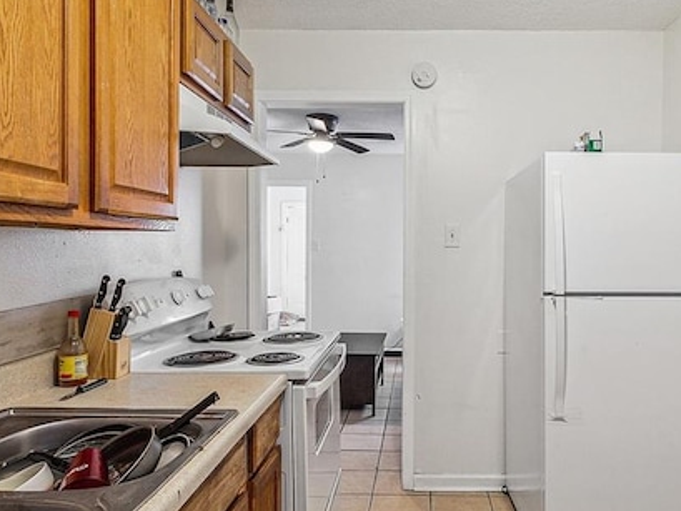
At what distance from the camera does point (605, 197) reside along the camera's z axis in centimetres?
210

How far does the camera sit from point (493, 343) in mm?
2986

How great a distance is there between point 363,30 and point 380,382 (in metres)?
3.19

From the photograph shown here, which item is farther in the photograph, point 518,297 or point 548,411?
point 518,297

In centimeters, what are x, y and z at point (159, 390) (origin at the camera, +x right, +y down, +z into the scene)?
(-49, 37, 168)

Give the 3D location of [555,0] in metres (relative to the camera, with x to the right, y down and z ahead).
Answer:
(1.00, -1.18, 2.55)

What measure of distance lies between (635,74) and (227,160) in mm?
2125

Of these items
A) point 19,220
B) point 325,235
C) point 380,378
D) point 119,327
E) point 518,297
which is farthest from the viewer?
point 325,235

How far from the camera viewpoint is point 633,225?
2093mm

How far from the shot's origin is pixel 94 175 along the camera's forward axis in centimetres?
130

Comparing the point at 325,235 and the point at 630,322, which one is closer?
the point at 630,322

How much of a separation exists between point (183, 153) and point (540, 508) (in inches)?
78.2

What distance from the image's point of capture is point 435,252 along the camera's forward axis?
302 cm

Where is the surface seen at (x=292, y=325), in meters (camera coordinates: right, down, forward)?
(-0.56, 0.84, 7.13)

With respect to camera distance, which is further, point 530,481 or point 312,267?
point 312,267

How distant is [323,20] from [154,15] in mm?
1525

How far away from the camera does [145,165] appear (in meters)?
1.53

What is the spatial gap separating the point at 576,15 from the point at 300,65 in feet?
4.69

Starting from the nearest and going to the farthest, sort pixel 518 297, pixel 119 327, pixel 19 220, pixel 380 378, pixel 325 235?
pixel 19 220, pixel 119 327, pixel 518 297, pixel 380 378, pixel 325 235

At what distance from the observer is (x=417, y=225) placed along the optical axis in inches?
119

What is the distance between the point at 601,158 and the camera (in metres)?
2.10

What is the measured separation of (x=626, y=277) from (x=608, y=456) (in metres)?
0.69

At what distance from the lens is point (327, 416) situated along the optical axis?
216 cm
